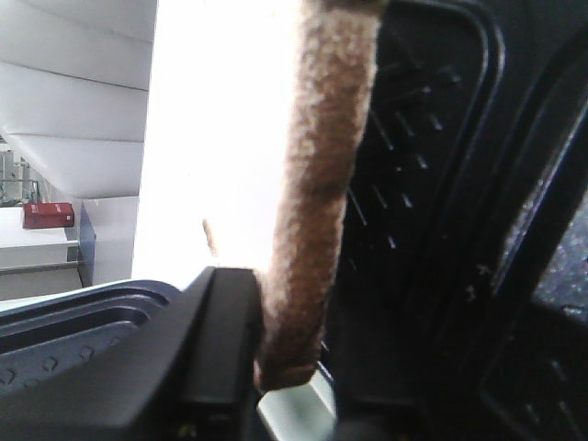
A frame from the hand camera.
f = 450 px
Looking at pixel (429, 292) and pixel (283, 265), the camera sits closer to pixel (283, 265).
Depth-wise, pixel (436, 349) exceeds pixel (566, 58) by 0.031 metres.
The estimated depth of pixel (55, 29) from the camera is 0.976 metres.
